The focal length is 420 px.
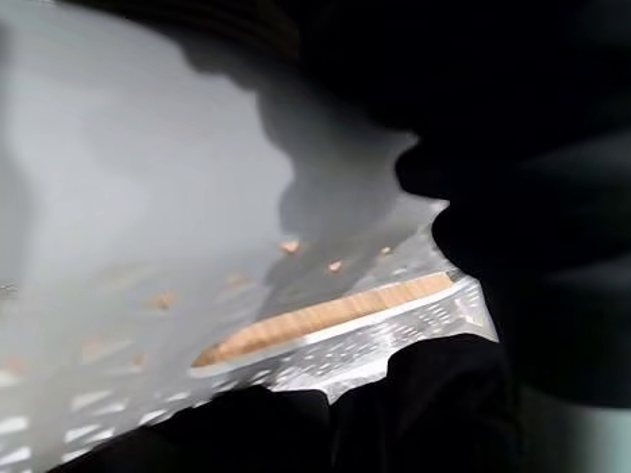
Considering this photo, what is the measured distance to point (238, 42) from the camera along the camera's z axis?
6.5 centimetres

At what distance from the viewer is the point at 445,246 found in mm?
68

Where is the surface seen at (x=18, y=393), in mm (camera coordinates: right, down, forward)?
(-46, 24, 62)

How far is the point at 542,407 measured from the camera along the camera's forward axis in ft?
0.209

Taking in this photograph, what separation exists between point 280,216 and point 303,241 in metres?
0.011

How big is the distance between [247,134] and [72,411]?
6.2 centimetres

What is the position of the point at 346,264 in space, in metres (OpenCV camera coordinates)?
(0.008, 0.007, 0.106)

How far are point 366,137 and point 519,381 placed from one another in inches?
1.96

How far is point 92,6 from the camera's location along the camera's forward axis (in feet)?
0.212

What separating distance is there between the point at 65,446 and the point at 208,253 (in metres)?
0.061

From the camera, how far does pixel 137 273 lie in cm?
6.0

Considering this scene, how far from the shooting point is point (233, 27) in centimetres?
6.6

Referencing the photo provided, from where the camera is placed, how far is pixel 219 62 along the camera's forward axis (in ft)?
0.196

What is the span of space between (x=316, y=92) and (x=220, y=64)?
0.017m

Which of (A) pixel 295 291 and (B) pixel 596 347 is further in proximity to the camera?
(A) pixel 295 291

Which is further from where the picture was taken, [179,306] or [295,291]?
[295,291]

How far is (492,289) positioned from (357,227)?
35 mm

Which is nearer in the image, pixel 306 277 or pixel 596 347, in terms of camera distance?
pixel 596 347

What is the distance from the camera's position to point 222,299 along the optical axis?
8.1 centimetres

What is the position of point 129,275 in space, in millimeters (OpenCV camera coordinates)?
(-26, 6, 59)

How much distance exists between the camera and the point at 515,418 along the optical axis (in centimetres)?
7.0
